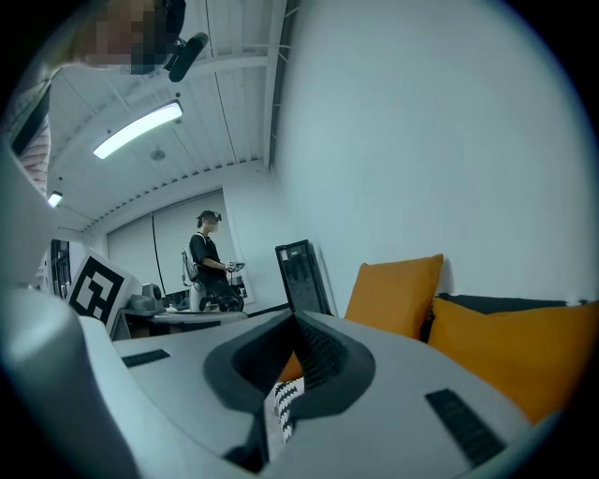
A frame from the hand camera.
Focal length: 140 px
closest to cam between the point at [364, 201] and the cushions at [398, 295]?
The cushions at [398, 295]
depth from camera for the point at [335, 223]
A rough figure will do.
1032mm
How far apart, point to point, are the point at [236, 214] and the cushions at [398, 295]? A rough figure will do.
2569mm
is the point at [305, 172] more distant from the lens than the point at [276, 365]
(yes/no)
Yes
